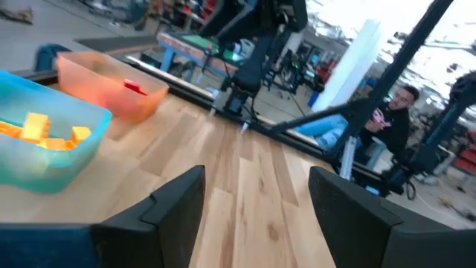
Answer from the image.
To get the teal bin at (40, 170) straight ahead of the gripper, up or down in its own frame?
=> The gripper should go down.
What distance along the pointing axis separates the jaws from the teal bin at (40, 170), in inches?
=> Roughly 4.9 inches ahead of the tips.
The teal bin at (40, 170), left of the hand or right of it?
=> Left, that's it.
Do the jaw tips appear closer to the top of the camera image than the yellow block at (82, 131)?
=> No.
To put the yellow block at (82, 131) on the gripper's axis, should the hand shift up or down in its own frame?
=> Move down.
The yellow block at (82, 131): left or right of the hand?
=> Left.
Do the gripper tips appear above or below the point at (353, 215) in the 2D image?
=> In the 2D image, the gripper tips are above the point at (353, 215).
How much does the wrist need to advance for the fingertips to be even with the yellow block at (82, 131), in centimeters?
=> Approximately 21.9 centimeters.
